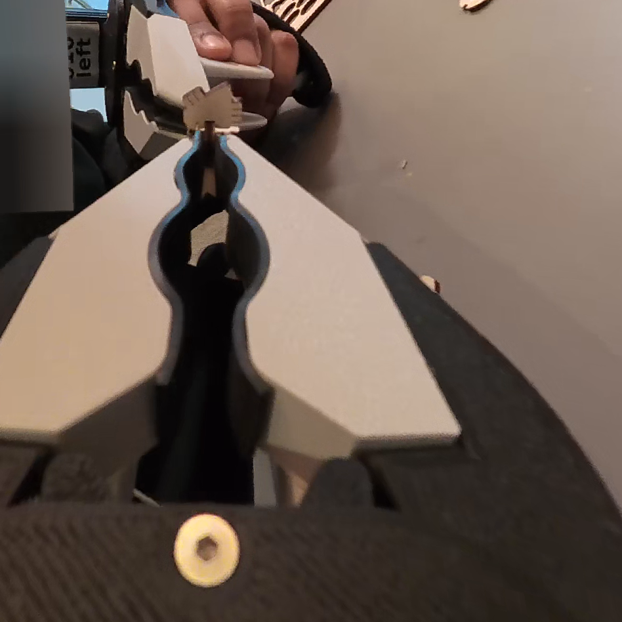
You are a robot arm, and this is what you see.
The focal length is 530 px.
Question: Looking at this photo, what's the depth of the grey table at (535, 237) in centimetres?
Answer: About 17.5 cm.

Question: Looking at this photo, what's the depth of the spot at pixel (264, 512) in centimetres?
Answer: About 5.9 cm.

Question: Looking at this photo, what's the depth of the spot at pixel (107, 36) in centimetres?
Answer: About 24.5 cm.

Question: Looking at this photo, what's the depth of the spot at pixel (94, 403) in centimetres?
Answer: About 6.7 cm.

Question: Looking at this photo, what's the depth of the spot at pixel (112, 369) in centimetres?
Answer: About 7.1 cm.

